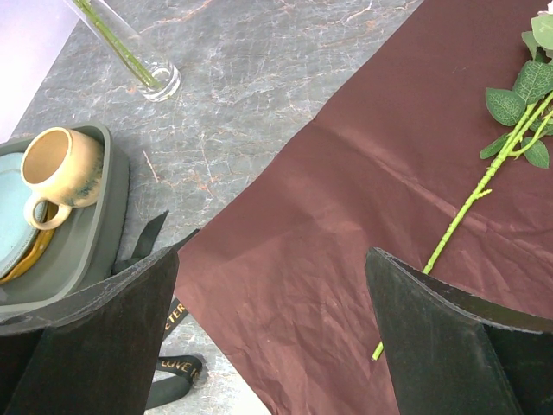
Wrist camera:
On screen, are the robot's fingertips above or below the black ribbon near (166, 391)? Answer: Above.
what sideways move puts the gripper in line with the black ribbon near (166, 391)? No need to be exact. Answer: 11 centimetres to the left.
